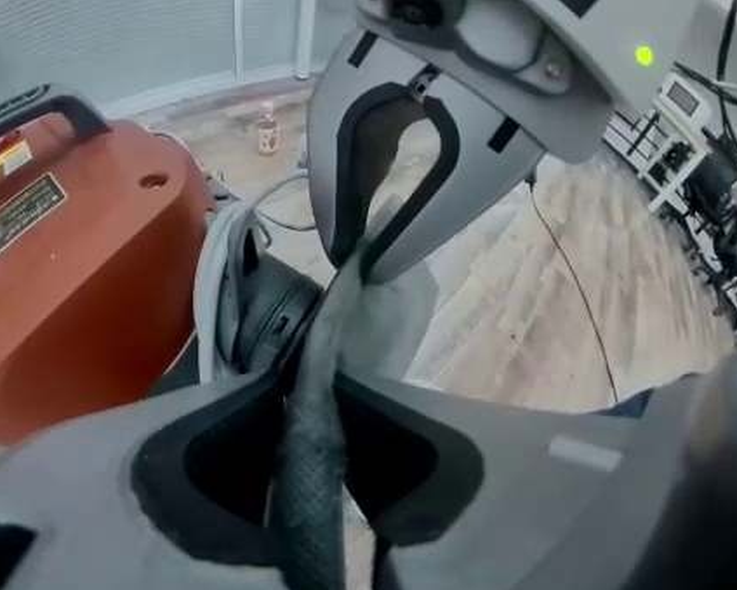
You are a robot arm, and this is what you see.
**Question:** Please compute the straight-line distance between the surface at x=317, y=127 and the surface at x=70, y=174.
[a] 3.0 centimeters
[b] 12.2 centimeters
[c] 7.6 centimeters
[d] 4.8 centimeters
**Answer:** b

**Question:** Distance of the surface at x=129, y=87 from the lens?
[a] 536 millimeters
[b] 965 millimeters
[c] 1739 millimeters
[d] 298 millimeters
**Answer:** a

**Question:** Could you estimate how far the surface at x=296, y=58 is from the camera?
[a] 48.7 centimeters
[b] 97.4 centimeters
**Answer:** b

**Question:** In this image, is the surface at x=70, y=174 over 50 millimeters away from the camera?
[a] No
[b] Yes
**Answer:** b

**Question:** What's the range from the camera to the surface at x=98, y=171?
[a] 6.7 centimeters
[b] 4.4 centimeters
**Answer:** a

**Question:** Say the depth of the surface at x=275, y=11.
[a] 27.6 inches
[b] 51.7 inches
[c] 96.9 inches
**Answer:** a

